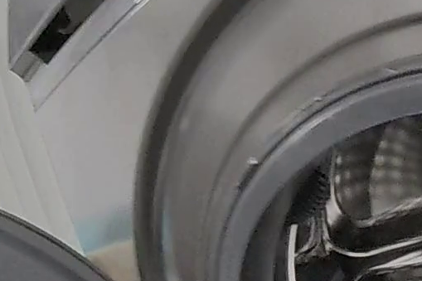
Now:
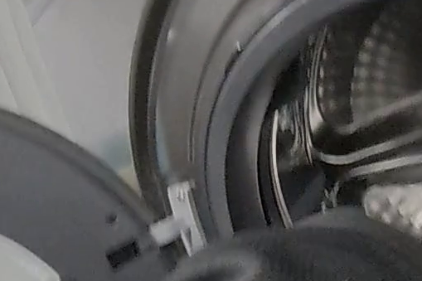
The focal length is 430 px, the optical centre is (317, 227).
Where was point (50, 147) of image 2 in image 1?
[46, 256]
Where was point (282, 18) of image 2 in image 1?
[302, 134]
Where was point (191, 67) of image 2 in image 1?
[203, 172]
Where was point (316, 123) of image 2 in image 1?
[333, 217]
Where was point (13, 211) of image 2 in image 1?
out of view
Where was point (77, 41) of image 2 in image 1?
[80, 136]
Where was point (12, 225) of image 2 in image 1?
out of view
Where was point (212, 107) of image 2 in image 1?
[222, 223]
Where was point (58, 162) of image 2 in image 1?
[53, 273]
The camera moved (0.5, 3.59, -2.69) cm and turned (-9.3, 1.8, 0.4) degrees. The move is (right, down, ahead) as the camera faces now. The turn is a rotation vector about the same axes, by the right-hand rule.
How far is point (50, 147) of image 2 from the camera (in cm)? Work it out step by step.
Same point in image 1: (46, 256)
Lens distortion: too large to triangulate
Depth by eye ≈ 26.8 cm
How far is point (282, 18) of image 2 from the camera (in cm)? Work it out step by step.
Same point in image 1: (302, 134)
Lens distortion: too large to triangulate
Depth by eye ≈ 21.6 cm
